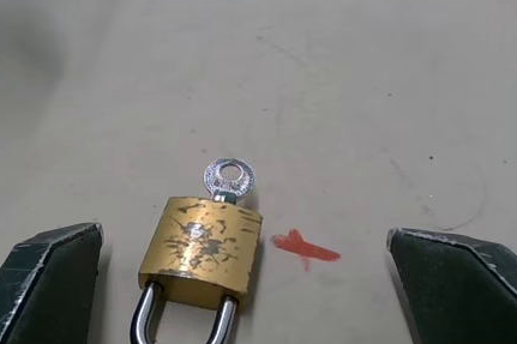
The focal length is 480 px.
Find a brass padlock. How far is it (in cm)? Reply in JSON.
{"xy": [199, 257], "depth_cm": 9.9}
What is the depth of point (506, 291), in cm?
6.6
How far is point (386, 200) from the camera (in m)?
0.125
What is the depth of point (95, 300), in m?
0.104
